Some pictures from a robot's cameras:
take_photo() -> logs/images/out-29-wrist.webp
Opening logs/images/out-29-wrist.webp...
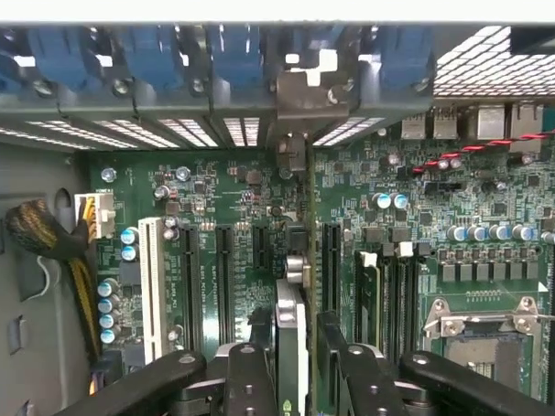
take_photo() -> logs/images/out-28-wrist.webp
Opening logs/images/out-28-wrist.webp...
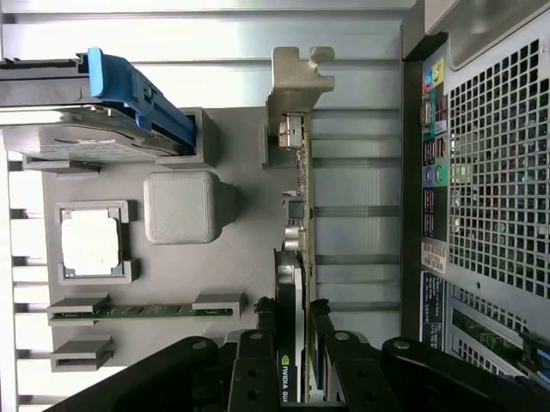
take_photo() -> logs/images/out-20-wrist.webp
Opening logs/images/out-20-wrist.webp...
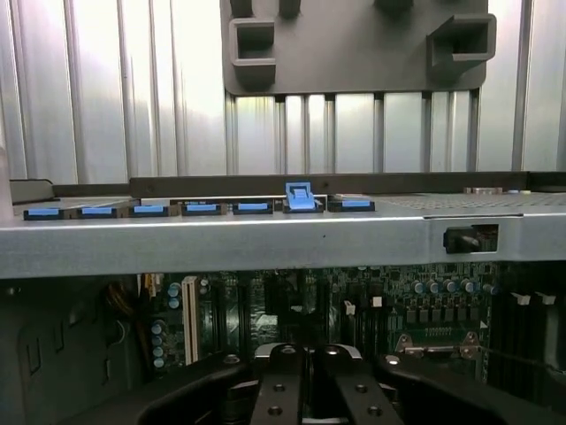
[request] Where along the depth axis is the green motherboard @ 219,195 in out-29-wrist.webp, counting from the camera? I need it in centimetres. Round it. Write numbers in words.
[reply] Twenty-one centimetres
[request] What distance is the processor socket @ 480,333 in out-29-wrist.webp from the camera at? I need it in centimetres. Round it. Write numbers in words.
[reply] Twenty-two centimetres
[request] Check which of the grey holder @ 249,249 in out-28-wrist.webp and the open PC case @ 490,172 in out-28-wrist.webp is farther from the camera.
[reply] The grey holder
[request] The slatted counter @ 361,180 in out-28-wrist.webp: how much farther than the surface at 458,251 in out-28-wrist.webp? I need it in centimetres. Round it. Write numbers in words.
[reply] Seven centimetres
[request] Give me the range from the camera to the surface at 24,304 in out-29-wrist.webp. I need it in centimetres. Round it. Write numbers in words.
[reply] Fifteen centimetres
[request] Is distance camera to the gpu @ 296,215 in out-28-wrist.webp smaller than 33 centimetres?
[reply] Yes
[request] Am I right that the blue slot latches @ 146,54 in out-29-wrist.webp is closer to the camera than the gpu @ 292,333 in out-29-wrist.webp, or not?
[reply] Yes
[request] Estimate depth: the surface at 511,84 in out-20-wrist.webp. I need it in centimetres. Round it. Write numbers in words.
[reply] Twenty-eight centimetres
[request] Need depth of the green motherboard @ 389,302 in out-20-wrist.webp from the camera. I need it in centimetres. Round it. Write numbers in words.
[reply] Twenty-six centimetres
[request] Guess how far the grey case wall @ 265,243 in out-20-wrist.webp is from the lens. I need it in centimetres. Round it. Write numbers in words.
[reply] Twelve centimetres
